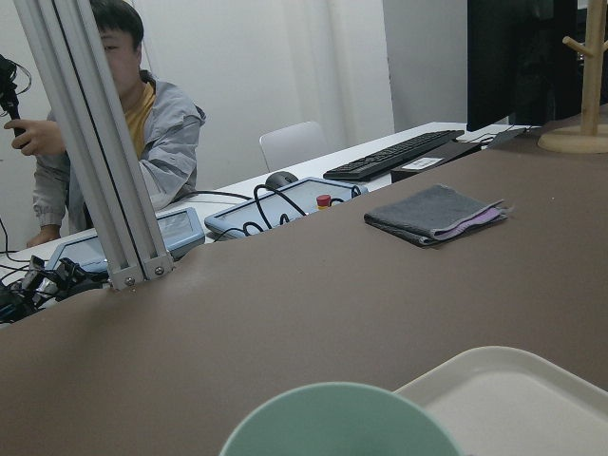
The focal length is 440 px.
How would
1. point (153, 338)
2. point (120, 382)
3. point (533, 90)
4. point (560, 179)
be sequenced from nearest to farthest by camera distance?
point (120, 382)
point (153, 338)
point (560, 179)
point (533, 90)

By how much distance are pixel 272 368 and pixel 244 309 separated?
0.10 metres

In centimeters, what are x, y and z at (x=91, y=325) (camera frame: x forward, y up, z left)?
(43.0, -9.2, 20.7)

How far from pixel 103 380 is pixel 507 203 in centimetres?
47.3

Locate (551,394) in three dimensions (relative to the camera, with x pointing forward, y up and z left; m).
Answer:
(0.255, -0.095, -0.143)

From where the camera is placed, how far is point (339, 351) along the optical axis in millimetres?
330

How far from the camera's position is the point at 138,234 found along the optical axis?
1.593ft

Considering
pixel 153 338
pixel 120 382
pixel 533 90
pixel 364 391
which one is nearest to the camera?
pixel 364 391

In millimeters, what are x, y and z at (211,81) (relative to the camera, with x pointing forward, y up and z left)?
(2404, 813, 507)

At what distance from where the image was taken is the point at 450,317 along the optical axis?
34.6cm

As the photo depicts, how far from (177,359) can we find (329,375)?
0.13 meters

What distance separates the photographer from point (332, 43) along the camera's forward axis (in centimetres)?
247.5

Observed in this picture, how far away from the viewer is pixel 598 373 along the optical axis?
0.27 metres

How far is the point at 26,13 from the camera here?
1.294 feet

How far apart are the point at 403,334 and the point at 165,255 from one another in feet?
0.96

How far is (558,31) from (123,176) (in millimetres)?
889

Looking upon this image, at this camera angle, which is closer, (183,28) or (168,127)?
(168,127)

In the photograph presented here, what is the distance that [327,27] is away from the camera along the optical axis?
8.043ft

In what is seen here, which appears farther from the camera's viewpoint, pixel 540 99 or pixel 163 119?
pixel 163 119

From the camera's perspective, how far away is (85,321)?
0.44 metres

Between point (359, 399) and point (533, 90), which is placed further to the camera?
point (533, 90)

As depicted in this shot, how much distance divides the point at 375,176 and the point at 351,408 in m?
0.94

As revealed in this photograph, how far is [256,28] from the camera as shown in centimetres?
245.7
